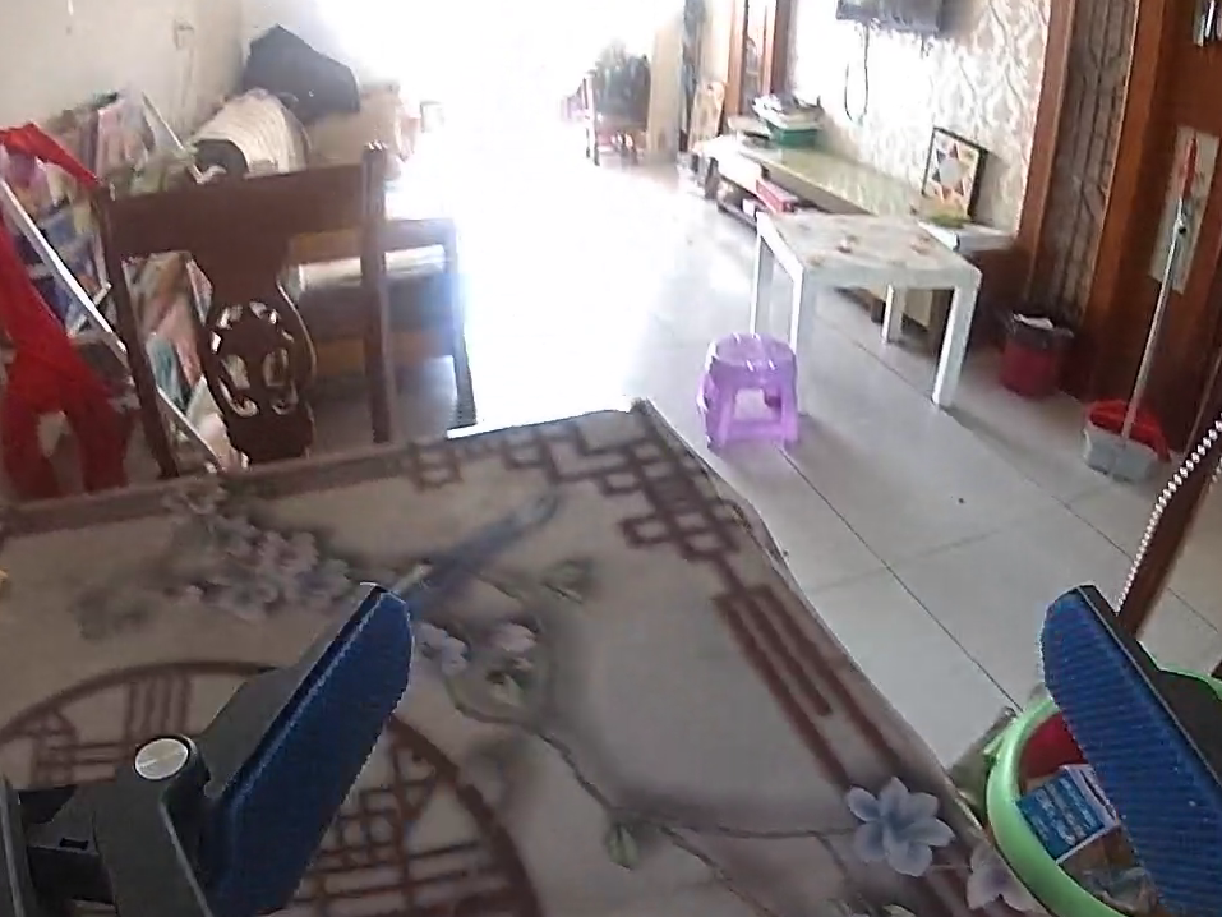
- sensor-to-purple stool distance: 2.06 meters.
- estimated width of the purple stool: 0.25 meters.
